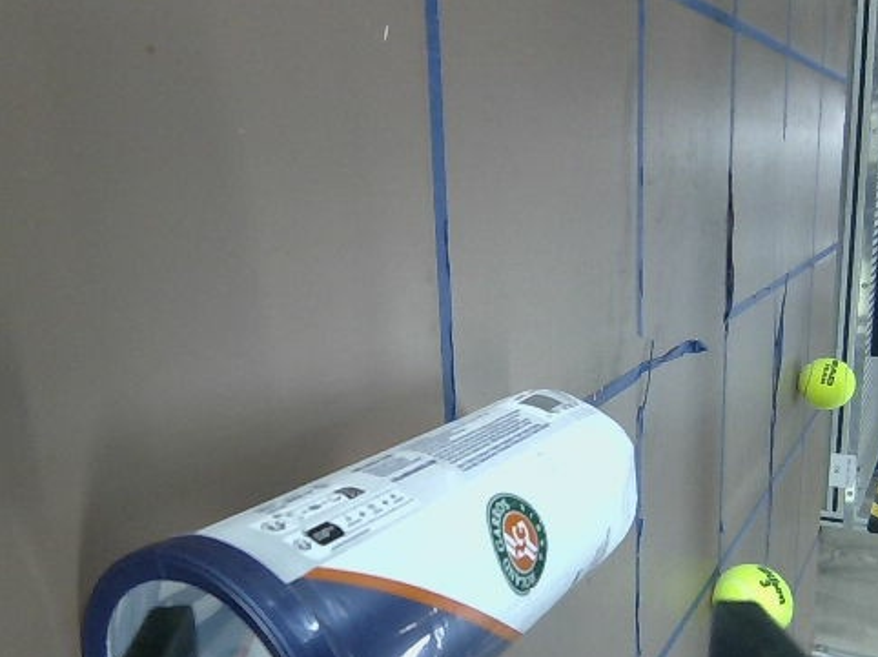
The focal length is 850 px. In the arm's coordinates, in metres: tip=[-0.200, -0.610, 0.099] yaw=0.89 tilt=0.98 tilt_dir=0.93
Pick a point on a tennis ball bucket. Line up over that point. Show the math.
Tennis ball bucket: pixel (354, 599)
Going straight down, the gripper lands at: (265, 558)
Error right in the image ≈ 0.013 m
Error up in the image ≈ -0.011 m
Image right, in the arm's axes = (cos(yaw), sin(yaw)) = (cos(0.89), sin(0.89)) = (0.629, 0.777)
Image up, in the arm's axes = (-sin(yaw), cos(yaw)) = (-0.777, 0.629)
Move = error right × image right + error up × image up = 0.013 × (0.629, 0.777) + (-0.011) × (-0.777, 0.629) = (0.017, 0.003) m
Target = tip + move = (-0.200, -0.610) + (0.017, 0.003) = (-0.183, -0.607) m
Distance to move = √(0.017² + 0.003²) = 0.017 m
Already lined up (within 0.02 m)? 0.017 < 0.02, so yes
